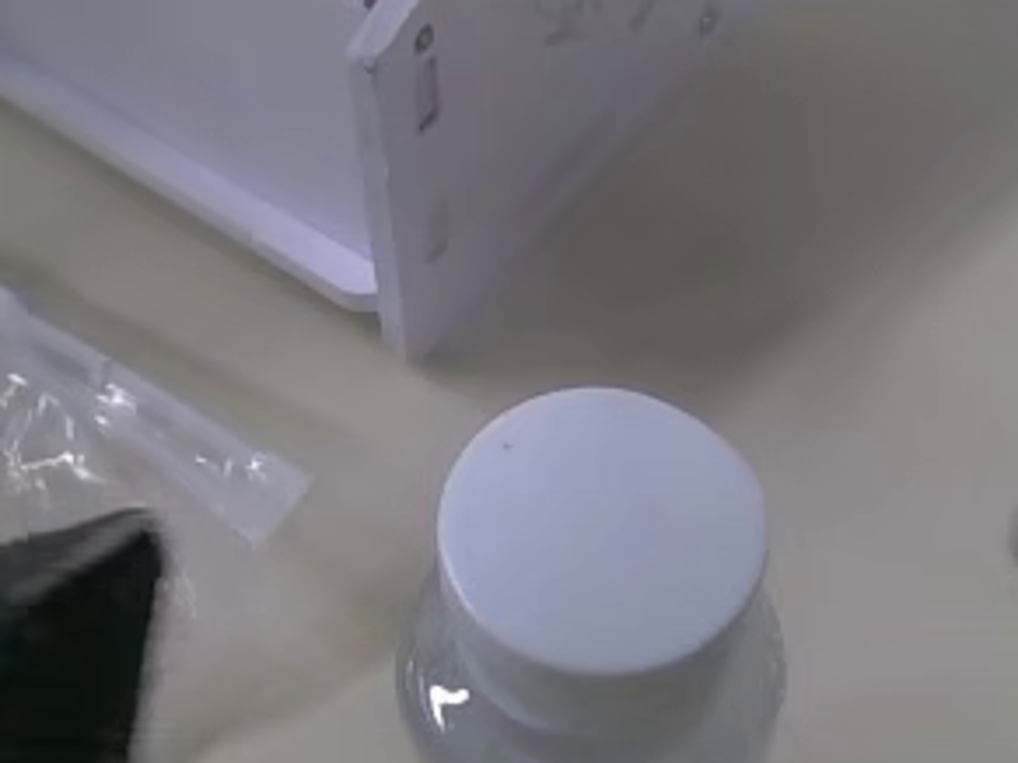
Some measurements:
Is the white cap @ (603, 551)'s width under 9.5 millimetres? No.
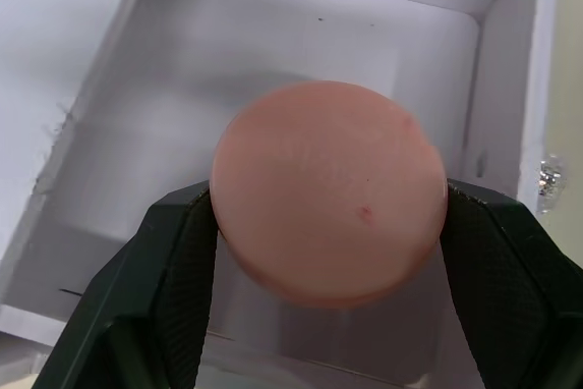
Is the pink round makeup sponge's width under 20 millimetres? No.
